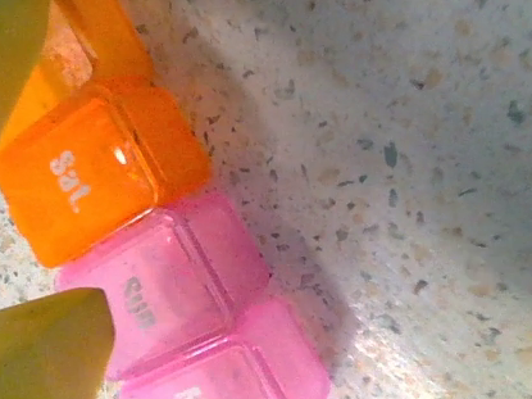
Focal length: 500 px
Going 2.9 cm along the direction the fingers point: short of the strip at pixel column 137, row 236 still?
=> no
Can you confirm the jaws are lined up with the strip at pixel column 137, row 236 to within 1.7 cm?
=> no
